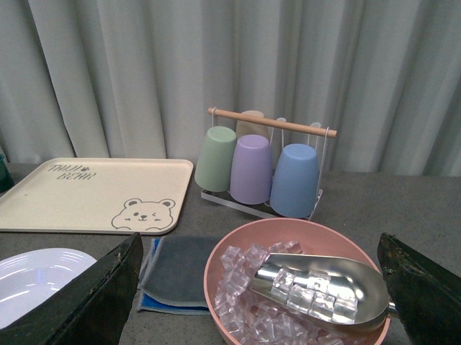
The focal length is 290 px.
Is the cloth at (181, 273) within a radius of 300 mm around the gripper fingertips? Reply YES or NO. NO
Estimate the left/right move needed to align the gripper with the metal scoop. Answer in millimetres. 89 mm right
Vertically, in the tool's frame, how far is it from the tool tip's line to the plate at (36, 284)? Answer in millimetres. 273 mm down
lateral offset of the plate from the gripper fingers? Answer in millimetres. 291 mm left
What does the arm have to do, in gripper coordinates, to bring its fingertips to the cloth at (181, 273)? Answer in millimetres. 83 mm left; 272 mm down; 222 mm forward
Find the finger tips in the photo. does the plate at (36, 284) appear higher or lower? lower
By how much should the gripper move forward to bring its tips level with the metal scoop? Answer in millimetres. 142 mm
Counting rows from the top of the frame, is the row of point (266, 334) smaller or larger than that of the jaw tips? larger
